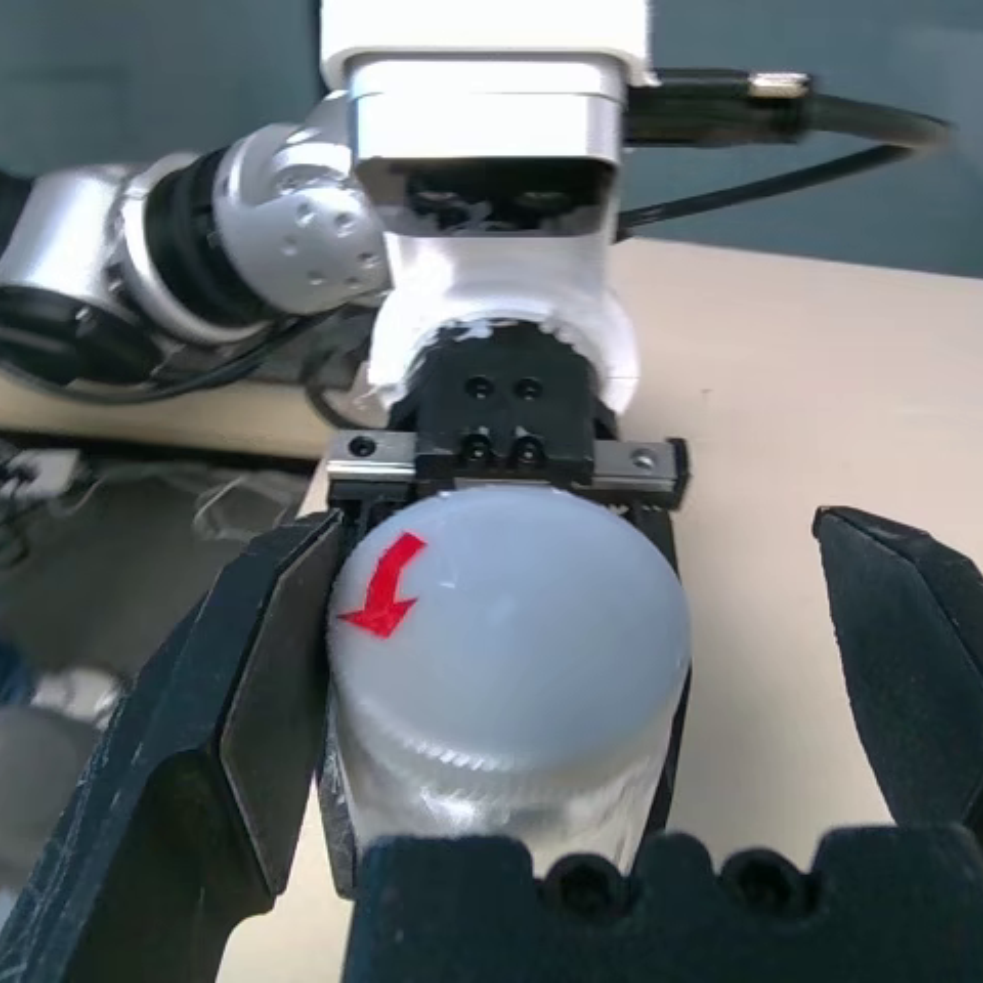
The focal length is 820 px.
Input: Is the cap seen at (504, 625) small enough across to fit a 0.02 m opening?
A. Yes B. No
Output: B.
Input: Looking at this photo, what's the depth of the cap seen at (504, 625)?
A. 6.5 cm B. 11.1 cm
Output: B.
